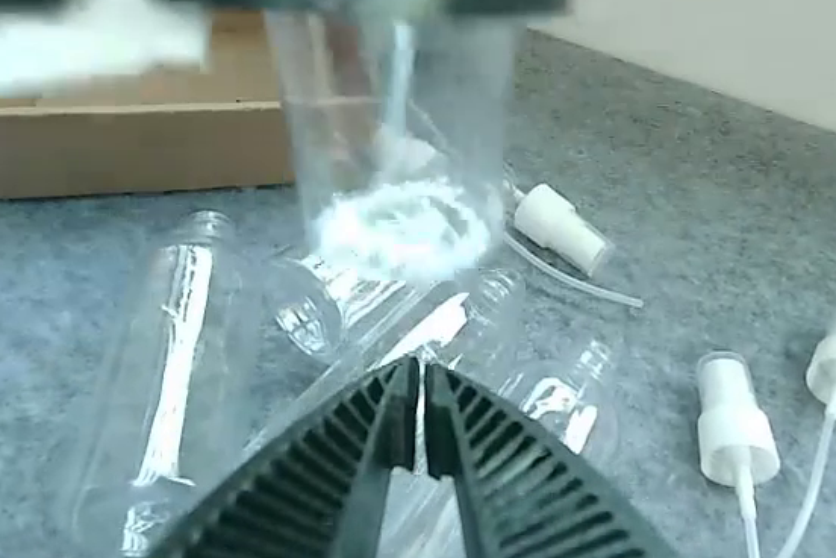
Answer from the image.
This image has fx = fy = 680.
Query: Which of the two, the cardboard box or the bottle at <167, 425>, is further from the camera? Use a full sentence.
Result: Of the cardboard box and the bottle at <167, 425>, the one farther from the camera is the cardboard box.
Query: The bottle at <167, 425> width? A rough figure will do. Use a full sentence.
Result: The real width of the bottle at <167, 425> is roughly 5 cm.
